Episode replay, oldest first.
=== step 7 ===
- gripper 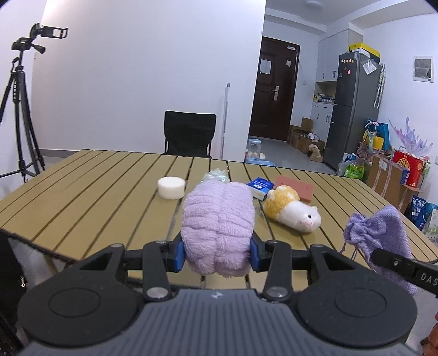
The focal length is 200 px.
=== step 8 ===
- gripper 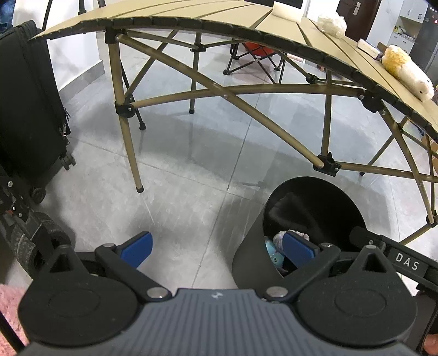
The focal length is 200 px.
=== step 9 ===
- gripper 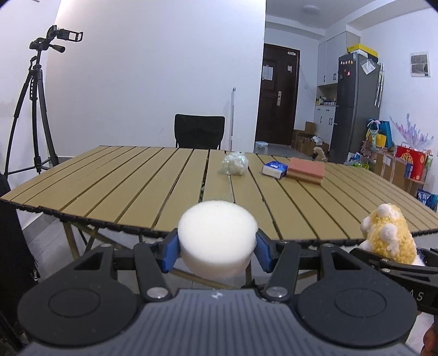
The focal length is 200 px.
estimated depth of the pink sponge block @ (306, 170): 49.7 cm
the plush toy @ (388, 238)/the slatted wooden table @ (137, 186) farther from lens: The slatted wooden table
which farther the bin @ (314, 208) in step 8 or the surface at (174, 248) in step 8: The surface at (174, 248) in step 8
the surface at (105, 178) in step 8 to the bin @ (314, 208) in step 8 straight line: 62.0 cm
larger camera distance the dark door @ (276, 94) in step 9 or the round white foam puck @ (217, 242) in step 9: The dark door
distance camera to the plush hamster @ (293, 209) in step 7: 35.6 cm
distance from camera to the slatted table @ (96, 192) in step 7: 41.4 cm
